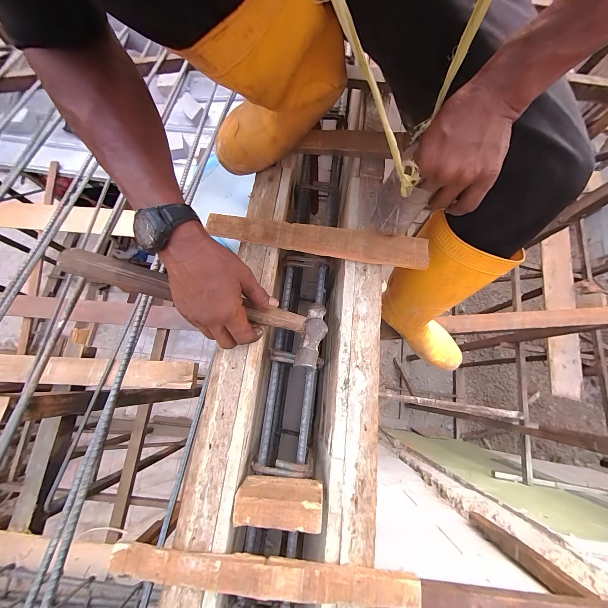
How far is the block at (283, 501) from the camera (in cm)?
33.4
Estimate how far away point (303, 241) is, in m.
0.41
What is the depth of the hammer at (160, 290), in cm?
34.3
